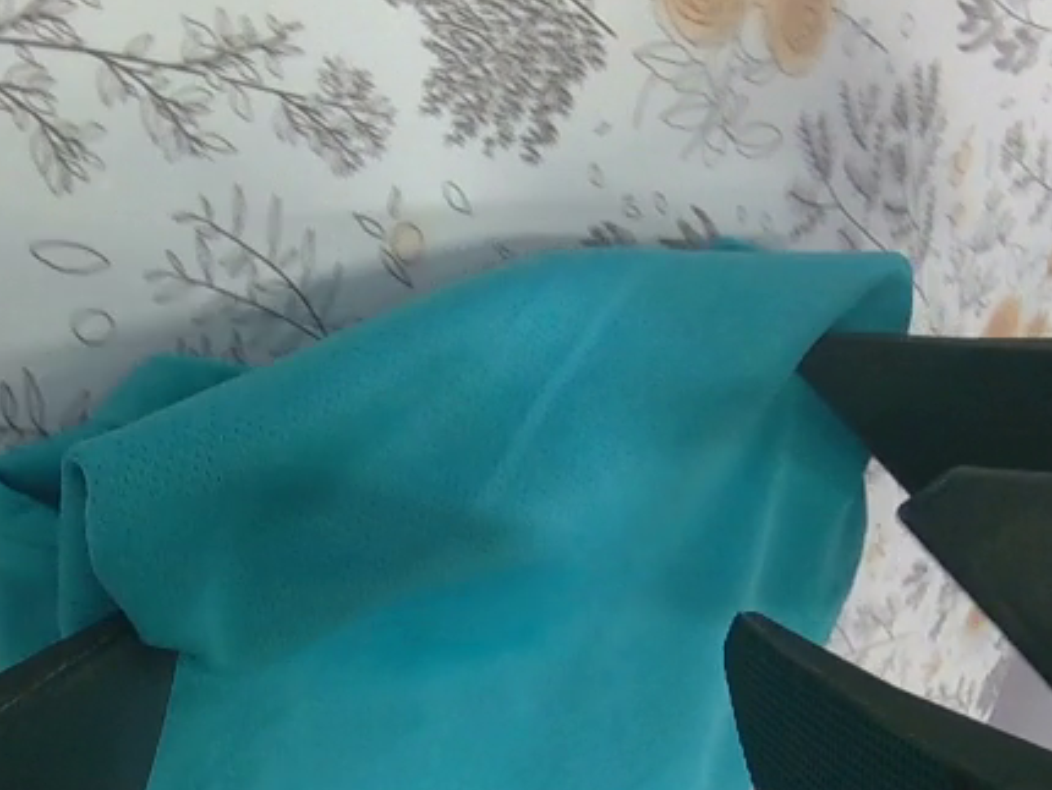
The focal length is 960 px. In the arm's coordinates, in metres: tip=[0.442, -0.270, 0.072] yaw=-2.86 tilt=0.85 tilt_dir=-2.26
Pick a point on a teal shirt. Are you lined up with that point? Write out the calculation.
Teal shirt: at (470, 556)
Going straight down, the gripper lands at: (377, 591)
Error right in the picture: about 0.020 m
Error up in the picture: about 0.000 m
Picture right, in the arm's axes = (cos(yaw), sin(yaw)) = (cos(-2.86), sin(-2.86)) = (-0.961, -0.278)
Picture up, in the arm's axes = (-sin(yaw), cos(yaw)) = (0.278, -0.961)
Move = error right * picture right + error up * picture up = 0.020 * (-0.961, -0.278) + 0.000 * (0.278, -0.961) = (-0.019, -0.006) m
Goal = tip + move = (0.442, -0.270) + (-0.019, -0.006) = (0.423, -0.276) m
Length of the move = sqrt((-0.019)^2 + (-0.006)^2) = 0.01992 m
Lined up (within 0.02 m)? 0.01992 < 0.02, so yes
